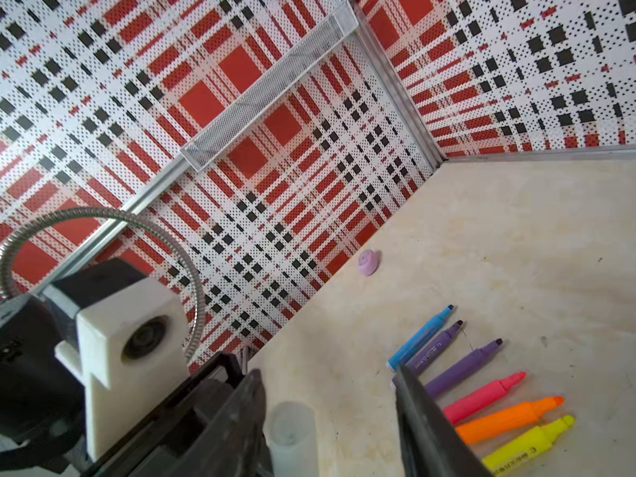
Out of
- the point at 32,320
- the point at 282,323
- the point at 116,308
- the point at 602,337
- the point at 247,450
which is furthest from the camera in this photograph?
the point at 282,323

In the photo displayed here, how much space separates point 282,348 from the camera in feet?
2.01

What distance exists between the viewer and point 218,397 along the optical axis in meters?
0.15

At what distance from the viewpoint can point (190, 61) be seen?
579 mm

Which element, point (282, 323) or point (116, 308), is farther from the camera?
point (282, 323)

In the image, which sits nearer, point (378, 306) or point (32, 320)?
point (32, 320)

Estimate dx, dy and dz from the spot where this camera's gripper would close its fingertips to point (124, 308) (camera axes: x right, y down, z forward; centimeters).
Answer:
(-8.1, -2.4, 1.3)

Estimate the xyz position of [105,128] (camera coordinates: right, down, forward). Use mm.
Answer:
(-434, -210, 566)

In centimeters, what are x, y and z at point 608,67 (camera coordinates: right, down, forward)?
(40.6, -22.2, 34.9)

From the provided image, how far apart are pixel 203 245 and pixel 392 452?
0.55 m

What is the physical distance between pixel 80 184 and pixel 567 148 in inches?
37.36

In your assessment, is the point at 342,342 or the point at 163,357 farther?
the point at 342,342

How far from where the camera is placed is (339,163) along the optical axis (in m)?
0.71

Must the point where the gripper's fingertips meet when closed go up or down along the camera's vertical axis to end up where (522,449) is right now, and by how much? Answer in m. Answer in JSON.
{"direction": "down", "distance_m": 0.122}

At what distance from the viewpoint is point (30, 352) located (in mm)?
154

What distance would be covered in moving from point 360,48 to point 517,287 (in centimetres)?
61.7

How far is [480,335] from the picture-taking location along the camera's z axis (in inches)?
12.86

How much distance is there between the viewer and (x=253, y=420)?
8.4 cm

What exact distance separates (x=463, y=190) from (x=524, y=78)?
204 mm

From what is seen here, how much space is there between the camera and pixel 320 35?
0.58 m

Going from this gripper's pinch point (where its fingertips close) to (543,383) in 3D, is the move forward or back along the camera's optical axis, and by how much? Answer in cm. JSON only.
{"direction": "forward", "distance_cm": 15.7}

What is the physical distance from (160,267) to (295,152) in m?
0.41

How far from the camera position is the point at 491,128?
1.850 feet

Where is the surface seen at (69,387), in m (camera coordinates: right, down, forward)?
(-0.146, 0.082, 0.166)

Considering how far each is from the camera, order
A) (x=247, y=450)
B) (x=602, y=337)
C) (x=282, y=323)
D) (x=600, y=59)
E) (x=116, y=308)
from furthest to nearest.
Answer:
(x=282, y=323), (x=600, y=59), (x=602, y=337), (x=116, y=308), (x=247, y=450)

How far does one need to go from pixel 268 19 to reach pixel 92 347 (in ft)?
2.31

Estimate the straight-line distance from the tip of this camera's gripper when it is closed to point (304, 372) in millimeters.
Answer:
451
